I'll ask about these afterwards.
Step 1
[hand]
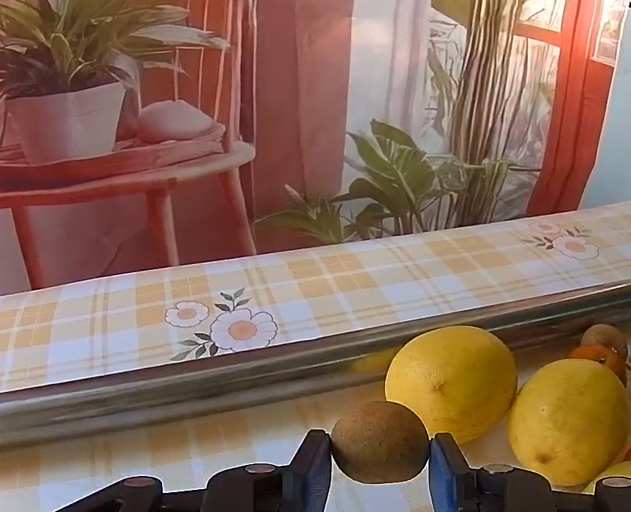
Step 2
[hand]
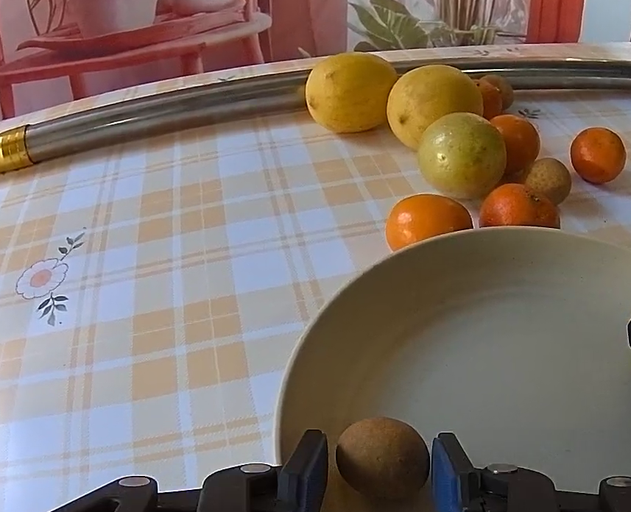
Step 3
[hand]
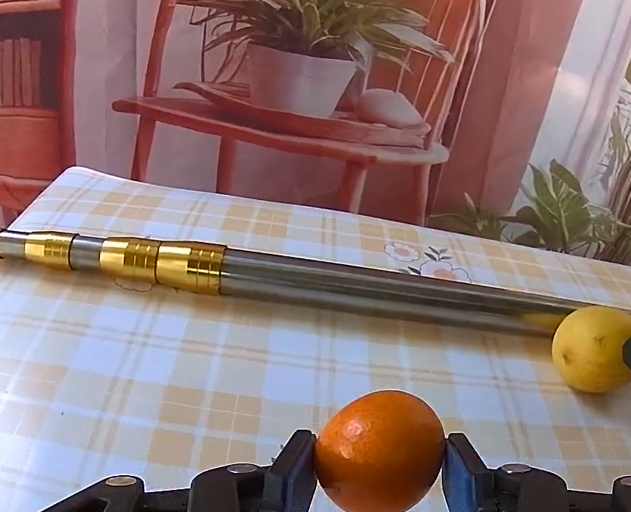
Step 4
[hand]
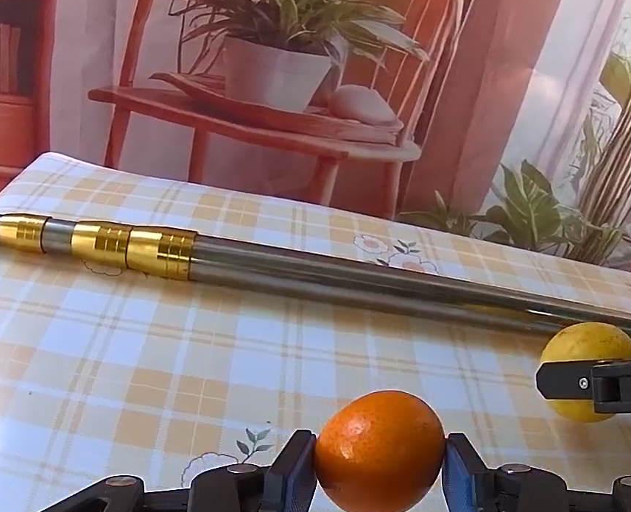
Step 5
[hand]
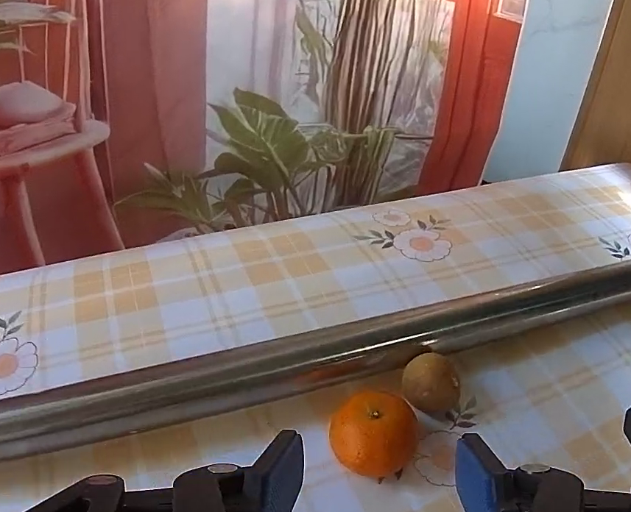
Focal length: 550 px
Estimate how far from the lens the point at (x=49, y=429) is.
210 mm

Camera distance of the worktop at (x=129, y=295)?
308 mm

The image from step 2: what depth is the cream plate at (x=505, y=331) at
213 mm

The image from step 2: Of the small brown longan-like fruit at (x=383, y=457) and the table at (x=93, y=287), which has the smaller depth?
the small brown longan-like fruit

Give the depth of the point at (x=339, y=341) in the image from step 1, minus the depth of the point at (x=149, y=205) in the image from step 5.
-381 mm

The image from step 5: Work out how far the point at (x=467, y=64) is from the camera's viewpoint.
639 mm

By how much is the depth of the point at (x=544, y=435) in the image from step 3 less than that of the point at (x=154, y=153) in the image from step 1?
348 mm

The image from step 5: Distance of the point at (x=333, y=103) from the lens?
635 mm

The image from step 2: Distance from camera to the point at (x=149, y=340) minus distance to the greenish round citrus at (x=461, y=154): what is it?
-40 mm

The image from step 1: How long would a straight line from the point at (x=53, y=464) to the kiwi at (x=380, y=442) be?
176 mm

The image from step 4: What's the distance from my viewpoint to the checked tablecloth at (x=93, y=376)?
257 mm

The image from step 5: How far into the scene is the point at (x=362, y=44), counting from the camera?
596 mm

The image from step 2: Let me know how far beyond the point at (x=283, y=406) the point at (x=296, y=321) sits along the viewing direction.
69 mm

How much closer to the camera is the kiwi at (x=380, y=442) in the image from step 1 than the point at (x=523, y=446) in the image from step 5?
98 mm

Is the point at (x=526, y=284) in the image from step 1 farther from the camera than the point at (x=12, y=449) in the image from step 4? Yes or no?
yes

